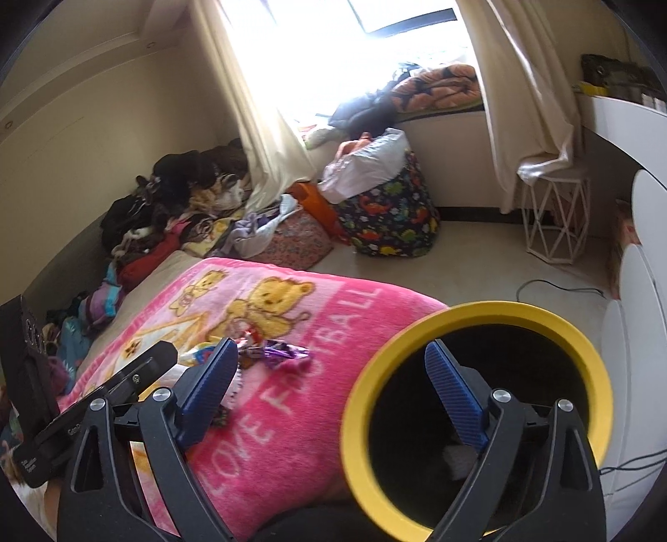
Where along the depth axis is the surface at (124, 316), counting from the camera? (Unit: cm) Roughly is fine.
Around 93 centimetres.
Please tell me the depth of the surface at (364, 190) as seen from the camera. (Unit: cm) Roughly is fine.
Around 111 centimetres.
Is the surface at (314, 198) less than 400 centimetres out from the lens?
Yep.
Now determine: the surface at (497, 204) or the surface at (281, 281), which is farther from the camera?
The surface at (497, 204).
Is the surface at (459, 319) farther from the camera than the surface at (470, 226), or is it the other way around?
The surface at (470, 226).
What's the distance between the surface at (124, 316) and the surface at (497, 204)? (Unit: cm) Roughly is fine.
Around 202 centimetres.
